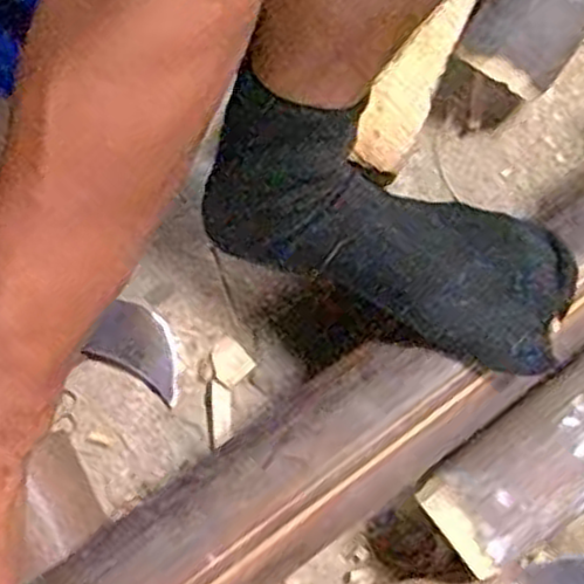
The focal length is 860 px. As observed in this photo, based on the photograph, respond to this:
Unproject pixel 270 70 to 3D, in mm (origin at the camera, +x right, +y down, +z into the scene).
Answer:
(-11, -112, 432)

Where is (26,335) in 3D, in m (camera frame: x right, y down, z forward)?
(-0.110, 0.018, 0.354)

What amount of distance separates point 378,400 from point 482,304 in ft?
0.26

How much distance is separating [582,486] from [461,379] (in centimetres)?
9.1

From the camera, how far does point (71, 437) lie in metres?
0.56

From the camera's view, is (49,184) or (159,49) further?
(49,184)

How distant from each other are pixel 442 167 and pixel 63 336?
1.112ft

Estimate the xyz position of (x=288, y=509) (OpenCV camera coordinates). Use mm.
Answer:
(-2, 114, 459)

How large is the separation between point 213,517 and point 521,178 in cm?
32.0

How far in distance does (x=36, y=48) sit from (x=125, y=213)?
7.2 cm

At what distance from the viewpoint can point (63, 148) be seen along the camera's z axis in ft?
1.04

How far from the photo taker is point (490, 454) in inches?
19.71

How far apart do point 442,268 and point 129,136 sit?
0.789 ft

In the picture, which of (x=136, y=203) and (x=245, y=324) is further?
(x=245, y=324)

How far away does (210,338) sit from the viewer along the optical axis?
0.58 meters

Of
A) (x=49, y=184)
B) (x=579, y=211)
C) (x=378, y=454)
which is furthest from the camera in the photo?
(x=579, y=211)

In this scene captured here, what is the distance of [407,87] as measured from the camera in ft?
1.90

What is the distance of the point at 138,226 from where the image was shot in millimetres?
335

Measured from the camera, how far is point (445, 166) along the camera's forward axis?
23.99 inches

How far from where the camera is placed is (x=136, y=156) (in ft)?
1.04

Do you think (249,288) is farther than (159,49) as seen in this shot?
Yes

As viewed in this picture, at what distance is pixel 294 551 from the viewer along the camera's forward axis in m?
0.46

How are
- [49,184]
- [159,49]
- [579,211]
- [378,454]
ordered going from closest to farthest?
1. [159,49]
2. [49,184]
3. [378,454]
4. [579,211]
